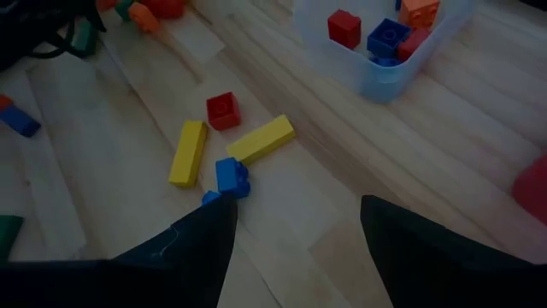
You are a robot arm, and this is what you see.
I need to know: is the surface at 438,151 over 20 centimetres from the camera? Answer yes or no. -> yes
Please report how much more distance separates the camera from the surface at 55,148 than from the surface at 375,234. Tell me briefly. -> by 28.6 centimetres
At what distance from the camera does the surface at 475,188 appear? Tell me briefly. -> Somewhere near 23.3 centimetres.
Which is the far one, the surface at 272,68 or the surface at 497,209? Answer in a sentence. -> The surface at 272,68 is further.
